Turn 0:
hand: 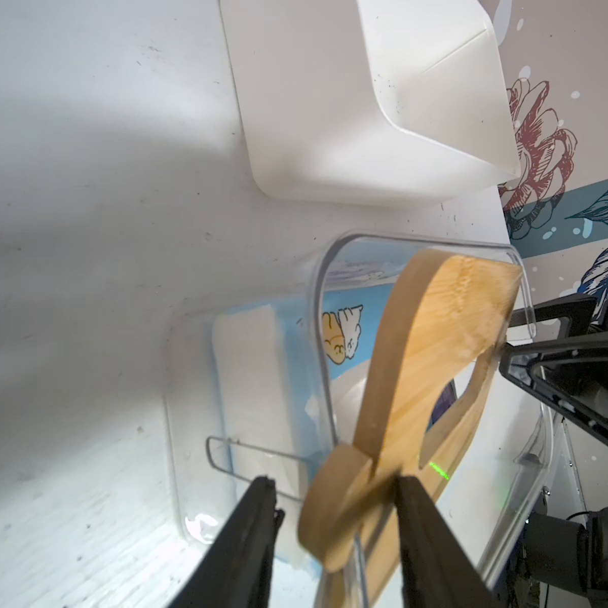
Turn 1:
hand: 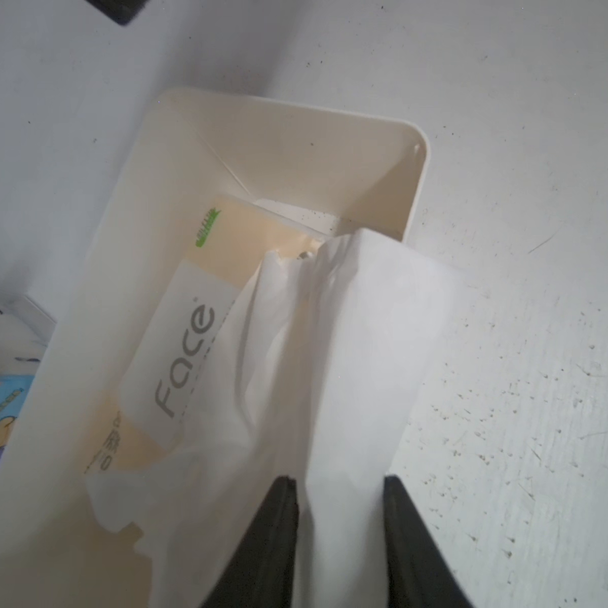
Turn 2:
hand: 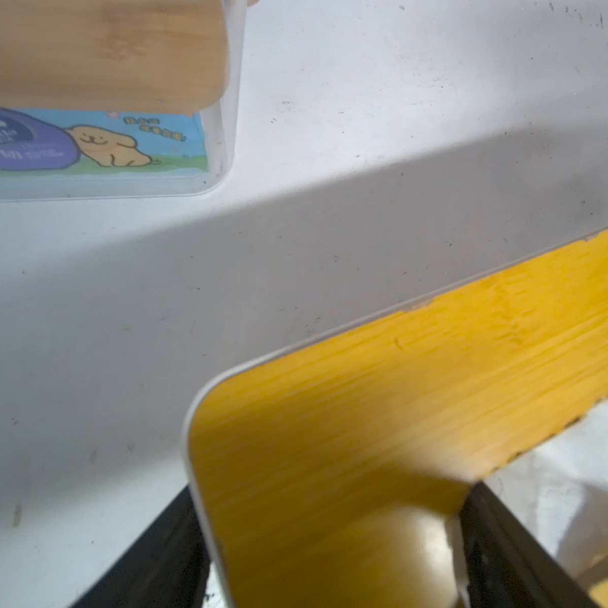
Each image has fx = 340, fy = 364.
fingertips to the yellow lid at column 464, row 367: 4.7 centimeters
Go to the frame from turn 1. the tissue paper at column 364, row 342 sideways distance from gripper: 0.6 centimeters to the right
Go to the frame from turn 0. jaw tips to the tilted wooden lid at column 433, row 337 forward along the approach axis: 1.9 centimeters
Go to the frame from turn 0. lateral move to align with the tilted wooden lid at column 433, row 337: 2.6 centimeters to the right
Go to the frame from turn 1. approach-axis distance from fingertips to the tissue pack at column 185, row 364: 5.7 centimeters
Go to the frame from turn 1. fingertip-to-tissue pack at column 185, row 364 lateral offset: 6.6 centimeters to the left
